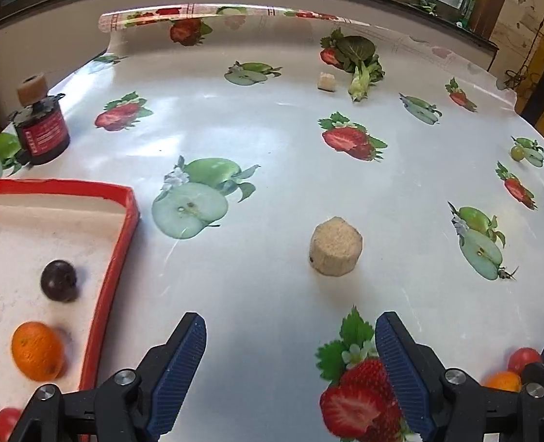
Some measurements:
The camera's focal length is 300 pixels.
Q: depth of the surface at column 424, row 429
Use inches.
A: About 2.3 in
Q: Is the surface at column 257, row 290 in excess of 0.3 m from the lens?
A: No
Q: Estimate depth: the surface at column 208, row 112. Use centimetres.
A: About 32.1 cm
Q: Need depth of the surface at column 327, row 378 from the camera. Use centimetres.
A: About 15.7 cm
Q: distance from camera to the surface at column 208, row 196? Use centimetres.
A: About 23.9 cm
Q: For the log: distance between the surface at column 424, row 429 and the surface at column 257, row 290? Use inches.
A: About 5.6 in
